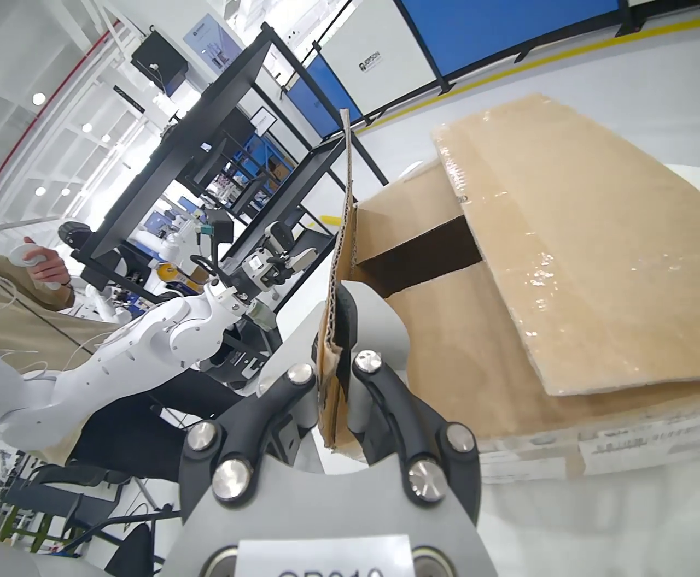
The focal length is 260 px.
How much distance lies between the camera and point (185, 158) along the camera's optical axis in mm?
842

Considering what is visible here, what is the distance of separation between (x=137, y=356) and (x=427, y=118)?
111.79 inches

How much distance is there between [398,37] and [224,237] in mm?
3086

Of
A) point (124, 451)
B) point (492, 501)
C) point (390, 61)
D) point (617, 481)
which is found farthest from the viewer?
point (390, 61)

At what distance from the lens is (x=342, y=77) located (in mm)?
3067

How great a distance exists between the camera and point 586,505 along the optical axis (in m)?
0.192

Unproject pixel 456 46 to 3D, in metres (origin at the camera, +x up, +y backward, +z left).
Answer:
(2.117, -2.043, -1.003)

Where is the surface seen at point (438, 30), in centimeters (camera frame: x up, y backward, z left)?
(222.7, -201.1, -84.1)

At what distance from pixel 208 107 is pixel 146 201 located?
14.51 inches

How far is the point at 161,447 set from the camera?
652 mm

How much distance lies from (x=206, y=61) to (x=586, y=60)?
3858 millimetres

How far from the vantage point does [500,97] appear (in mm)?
1741

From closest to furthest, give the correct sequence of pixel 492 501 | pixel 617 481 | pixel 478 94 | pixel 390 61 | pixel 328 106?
pixel 617 481 → pixel 492 501 → pixel 328 106 → pixel 478 94 → pixel 390 61

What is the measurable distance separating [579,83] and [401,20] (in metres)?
1.683

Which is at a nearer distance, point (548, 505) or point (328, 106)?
point (548, 505)

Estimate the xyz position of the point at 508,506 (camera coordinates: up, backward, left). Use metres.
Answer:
(-0.192, -0.227, -0.153)

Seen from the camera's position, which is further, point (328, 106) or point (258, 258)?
point (328, 106)

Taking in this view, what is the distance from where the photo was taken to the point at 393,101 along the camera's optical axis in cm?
297.1

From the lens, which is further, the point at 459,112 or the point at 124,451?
the point at 459,112

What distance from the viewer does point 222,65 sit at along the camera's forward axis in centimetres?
309.9

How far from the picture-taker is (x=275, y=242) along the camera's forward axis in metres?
0.482

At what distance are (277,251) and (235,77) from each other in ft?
1.836

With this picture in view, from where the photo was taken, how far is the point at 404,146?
234.9 centimetres
